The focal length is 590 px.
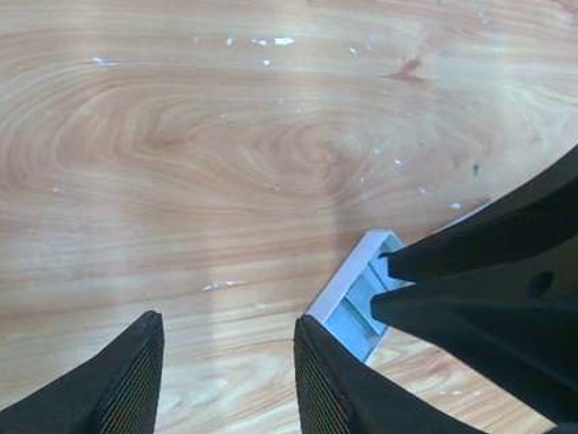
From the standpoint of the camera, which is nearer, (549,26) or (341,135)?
(341,135)

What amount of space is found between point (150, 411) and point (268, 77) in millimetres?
154

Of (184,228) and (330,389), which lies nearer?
(330,389)

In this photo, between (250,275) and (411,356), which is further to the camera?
(411,356)

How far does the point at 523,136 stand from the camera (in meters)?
0.35

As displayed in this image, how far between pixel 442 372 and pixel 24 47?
23.5cm

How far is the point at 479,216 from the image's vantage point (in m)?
0.21

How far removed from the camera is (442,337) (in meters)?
0.22

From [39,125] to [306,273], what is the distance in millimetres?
119

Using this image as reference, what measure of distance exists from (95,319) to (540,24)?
0.31 metres

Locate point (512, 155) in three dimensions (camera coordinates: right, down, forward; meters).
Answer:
(0.122, -0.033, 0.342)

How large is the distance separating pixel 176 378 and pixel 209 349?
1.6 centimetres

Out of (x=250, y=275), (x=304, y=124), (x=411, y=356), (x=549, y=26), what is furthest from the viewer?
(x=549, y=26)

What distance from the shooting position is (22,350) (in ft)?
0.57

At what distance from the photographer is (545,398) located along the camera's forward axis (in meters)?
0.20

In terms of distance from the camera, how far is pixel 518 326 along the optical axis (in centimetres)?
19.3

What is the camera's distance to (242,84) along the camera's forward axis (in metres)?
0.23

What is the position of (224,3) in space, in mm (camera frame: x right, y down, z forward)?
(-25, -80, 227)

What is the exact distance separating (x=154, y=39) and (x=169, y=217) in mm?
63

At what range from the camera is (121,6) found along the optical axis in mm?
200

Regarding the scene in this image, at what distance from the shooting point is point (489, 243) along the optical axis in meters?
0.21

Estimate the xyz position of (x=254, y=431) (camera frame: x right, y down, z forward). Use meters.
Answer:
(-0.014, 0.083, 0.225)

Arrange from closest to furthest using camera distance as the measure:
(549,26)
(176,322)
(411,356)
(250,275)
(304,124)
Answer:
(176,322) < (250,275) < (304,124) < (411,356) < (549,26)
